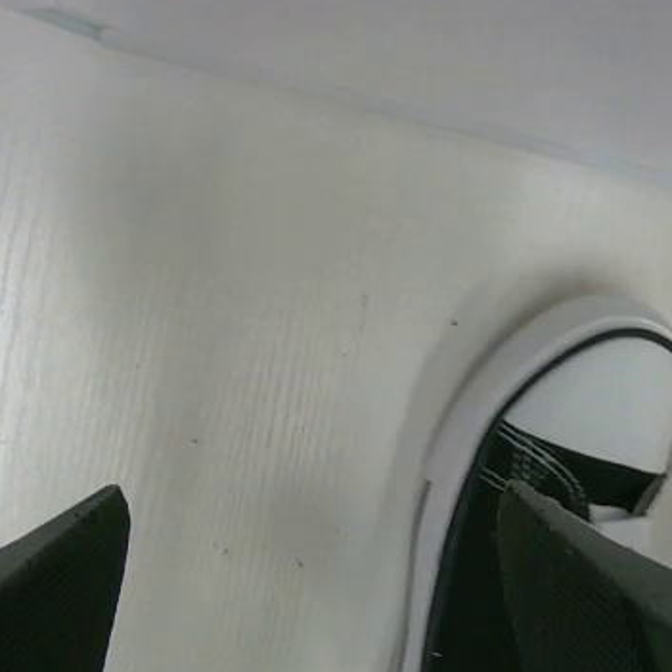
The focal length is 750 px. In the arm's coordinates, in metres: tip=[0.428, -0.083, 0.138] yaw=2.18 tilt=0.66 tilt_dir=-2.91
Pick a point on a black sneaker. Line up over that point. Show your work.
Black sneaker: at (569, 412)
Spot straight below the gripper: (213, 368)
Error right in the image ~ 0.131 m
Error up in the image ~ -0.021 m
Image right, in the arm's axes = (cos(yaw), sin(yaw)) = (cos(2.18), sin(2.18)) = (-0.572, 0.820)
Image up, in the arm's axes = (-sin(yaw), cos(yaw)) = (-0.820, -0.572)
Move = error right * image right + error up * image up = 0.131 * (-0.572, 0.820) + (-0.021) * (-0.820, -0.572) = (-0.058, 0.119) m
New position = tip + move = (0.428, -0.083) + (-0.058, 0.119) = (0.370, 0.036) m
Distance to move = sqrt((-0.058)**2 + 0.119**2) = 0.132 m
Lined up before moving (within 0.02 m)? 0.132 >= 0.02, so no
